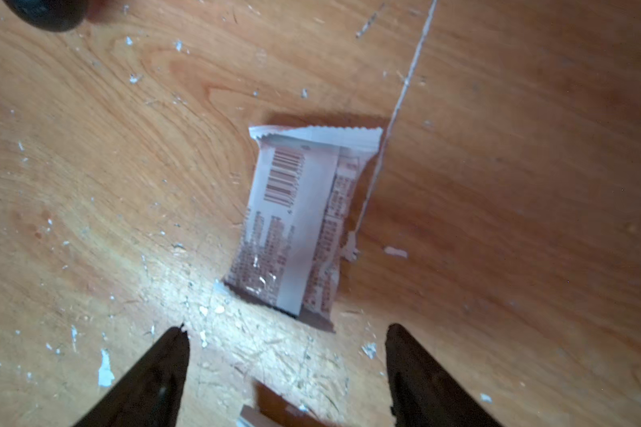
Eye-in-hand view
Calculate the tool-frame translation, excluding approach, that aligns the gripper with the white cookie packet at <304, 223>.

Move the gripper 7 millimeters right and 23 millimeters up.

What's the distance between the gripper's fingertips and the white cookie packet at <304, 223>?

Estimated at 43 millimeters.

